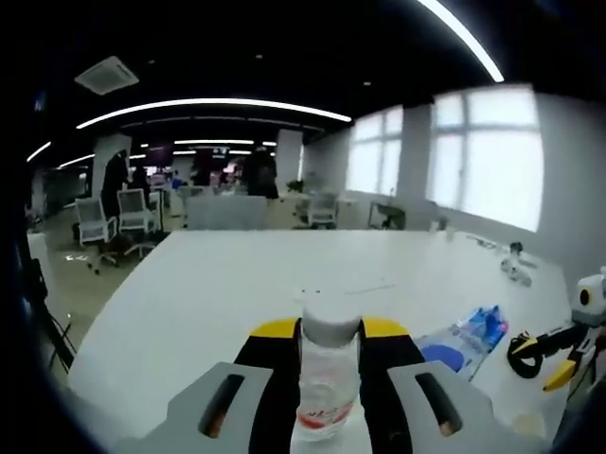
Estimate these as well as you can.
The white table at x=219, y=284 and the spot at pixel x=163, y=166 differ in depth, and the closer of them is the white table at x=219, y=284.
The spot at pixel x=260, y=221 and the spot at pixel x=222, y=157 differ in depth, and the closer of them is the spot at pixel x=260, y=221.
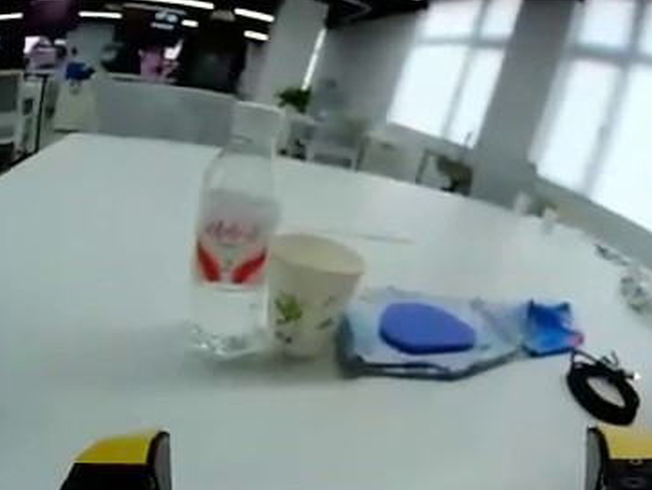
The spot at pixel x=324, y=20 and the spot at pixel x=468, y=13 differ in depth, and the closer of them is the spot at pixel x=468, y=13.
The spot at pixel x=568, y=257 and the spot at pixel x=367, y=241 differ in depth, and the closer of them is the spot at pixel x=367, y=241.
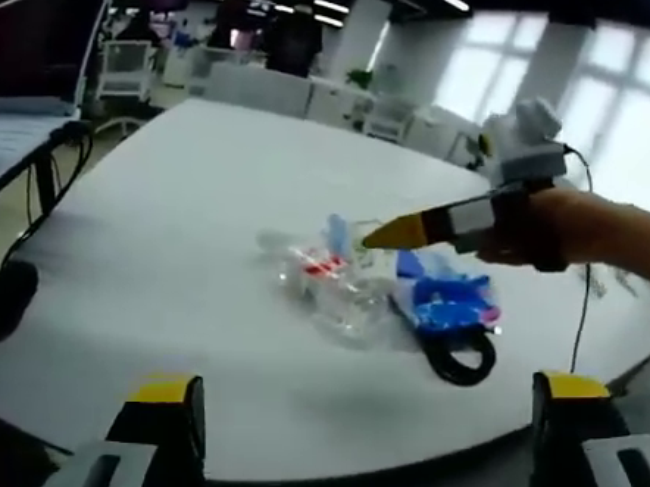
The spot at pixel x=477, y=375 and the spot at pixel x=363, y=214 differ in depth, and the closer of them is the spot at pixel x=477, y=375.
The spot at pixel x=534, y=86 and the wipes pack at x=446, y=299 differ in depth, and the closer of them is the wipes pack at x=446, y=299.
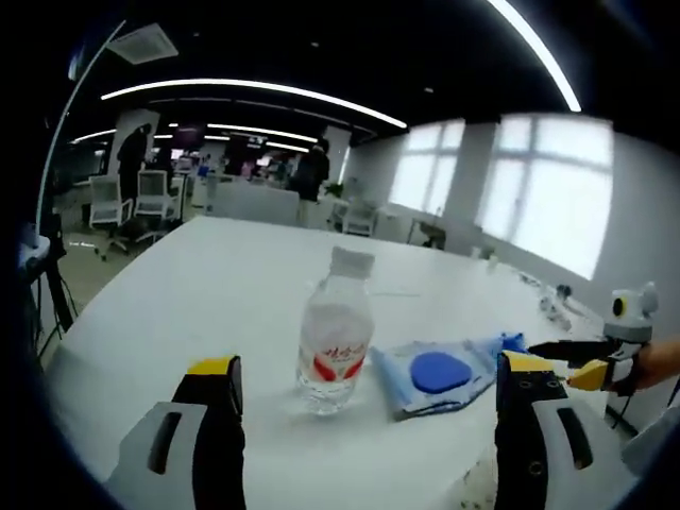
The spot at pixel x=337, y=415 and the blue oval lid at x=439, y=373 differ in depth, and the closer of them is the spot at pixel x=337, y=415.
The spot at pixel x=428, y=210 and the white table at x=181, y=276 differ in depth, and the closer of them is the white table at x=181, y=276.
